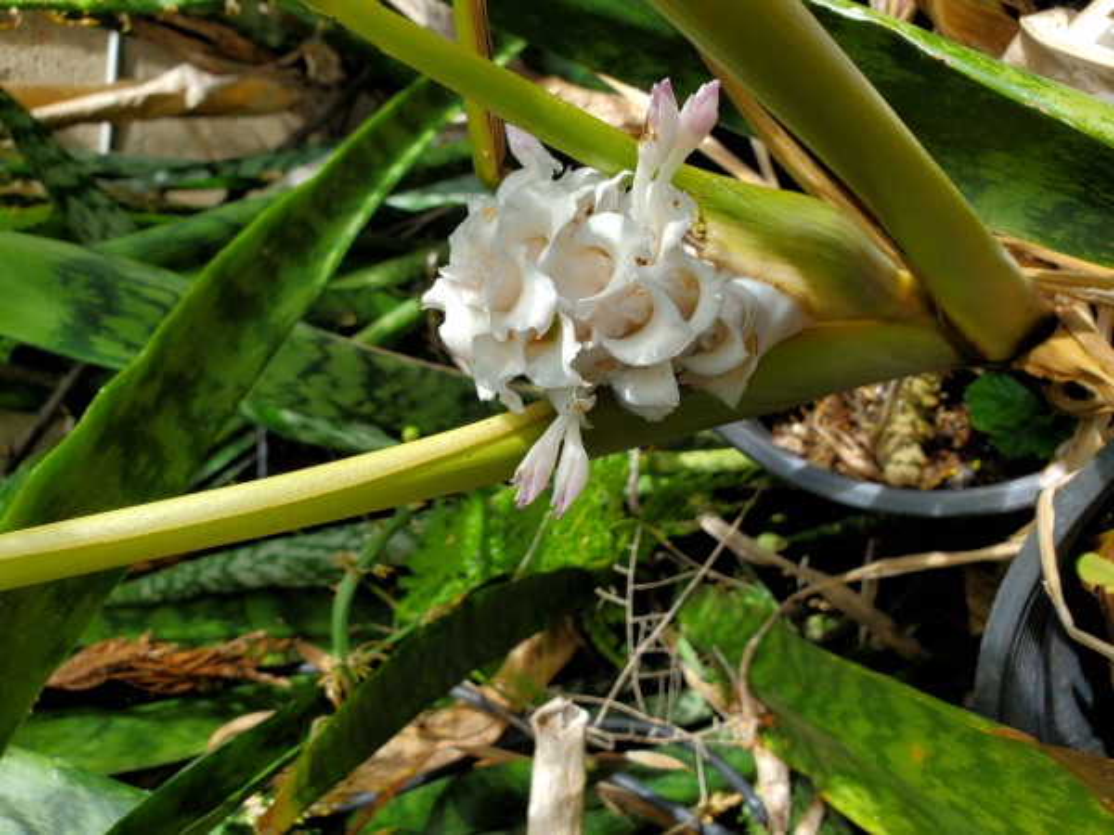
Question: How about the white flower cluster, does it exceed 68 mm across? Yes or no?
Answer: Yes

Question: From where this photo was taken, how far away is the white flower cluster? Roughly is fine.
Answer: 513 mm

